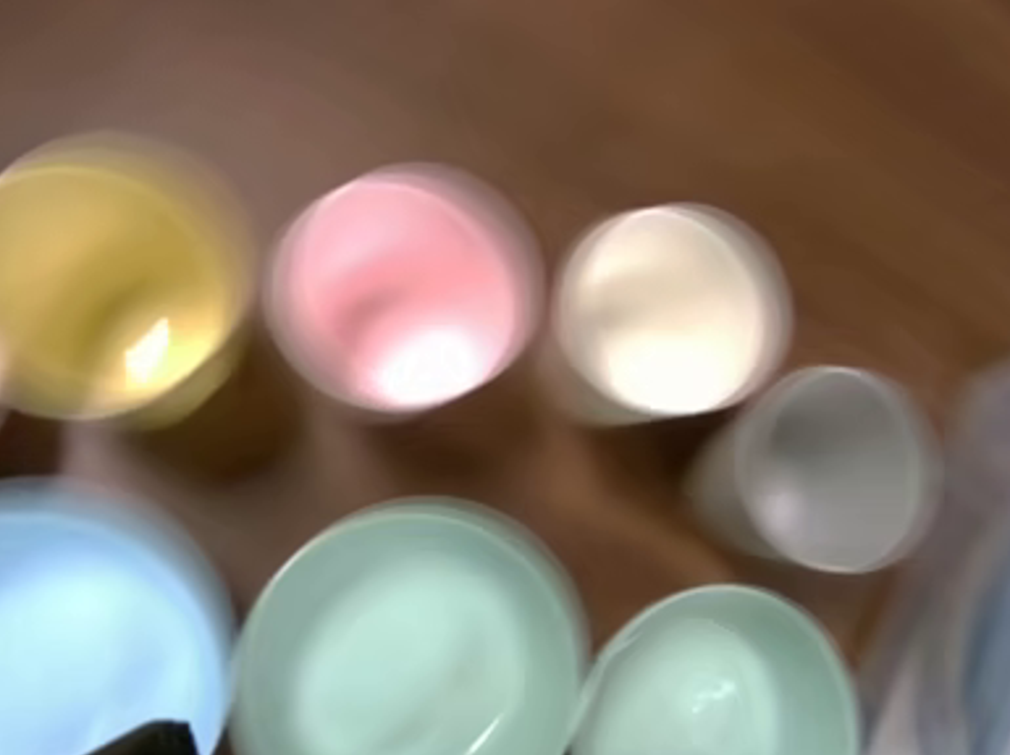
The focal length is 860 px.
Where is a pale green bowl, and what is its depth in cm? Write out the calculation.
Pixel: (413, 635)
Endpoints: (240, 664), (577, 697)
Apparent size = sqrt((577 - 240)^2 + (697 - 664)^2) = 339 px
Physical size: about 12.2 cm
Depth = focal length * physical size / apparent size = 860 * 12.2 / 339 = 30.9 cm
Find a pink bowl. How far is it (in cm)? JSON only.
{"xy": [402, 268], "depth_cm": 33.0}
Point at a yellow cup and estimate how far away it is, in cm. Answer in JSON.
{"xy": [98, 260], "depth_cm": 30.2}
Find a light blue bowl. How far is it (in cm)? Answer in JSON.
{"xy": [22, 630], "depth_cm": 30.3}
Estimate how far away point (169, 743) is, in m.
0.09
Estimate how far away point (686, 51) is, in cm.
41.6
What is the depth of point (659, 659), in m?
0.37
